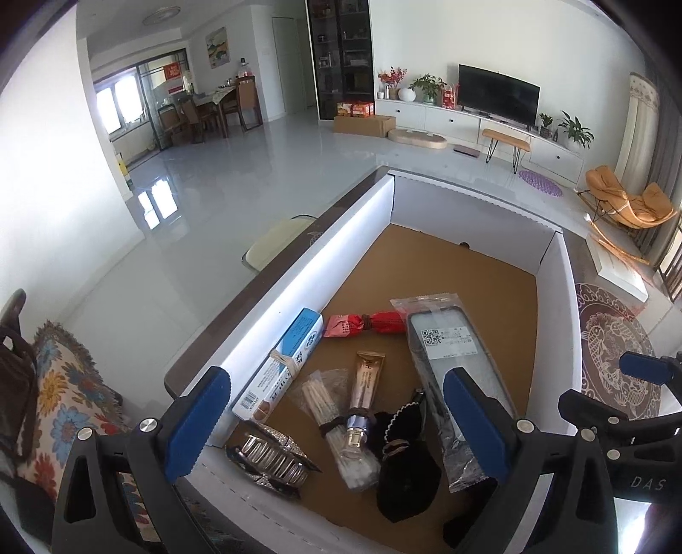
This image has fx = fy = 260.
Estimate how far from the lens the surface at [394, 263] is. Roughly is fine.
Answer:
About 39 cm from the camera.
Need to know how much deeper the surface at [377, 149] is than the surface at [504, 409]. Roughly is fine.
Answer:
About 213 cm further away.
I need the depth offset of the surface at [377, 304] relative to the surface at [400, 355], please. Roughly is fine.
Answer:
It's 5 cm farther away.
